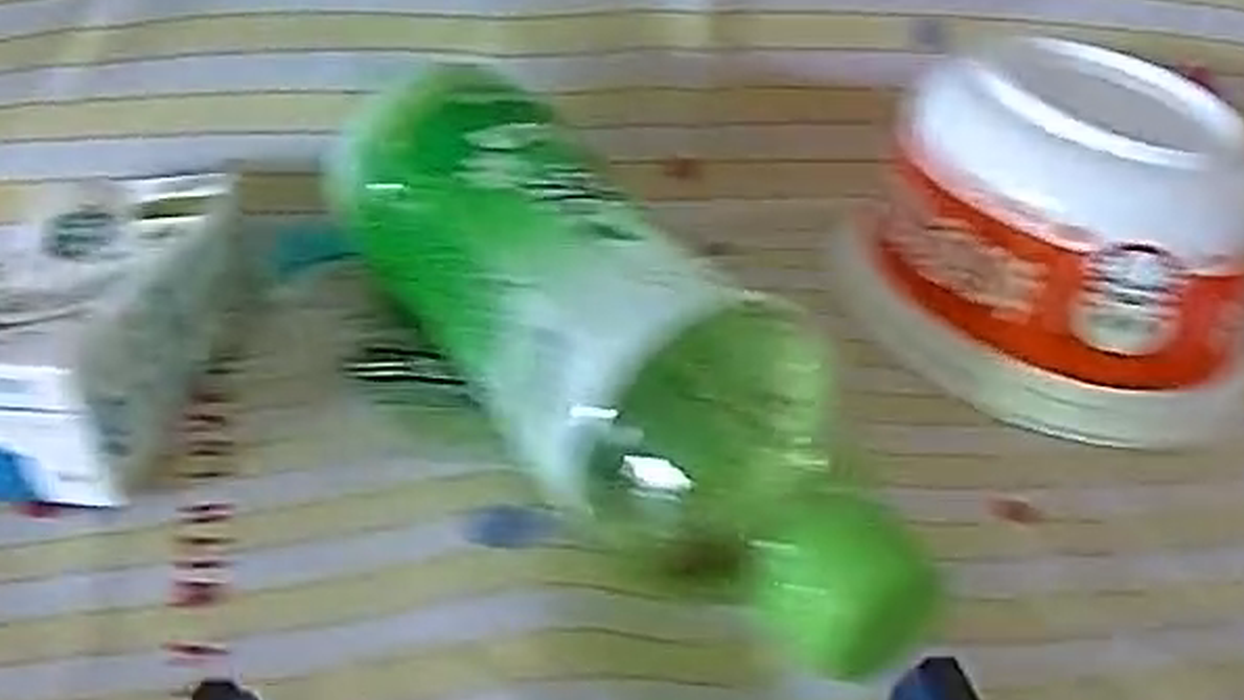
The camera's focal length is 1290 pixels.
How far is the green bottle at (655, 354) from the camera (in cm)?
27.1
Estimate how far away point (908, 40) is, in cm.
42.8
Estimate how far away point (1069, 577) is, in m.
0.293
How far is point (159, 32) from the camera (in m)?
0.364
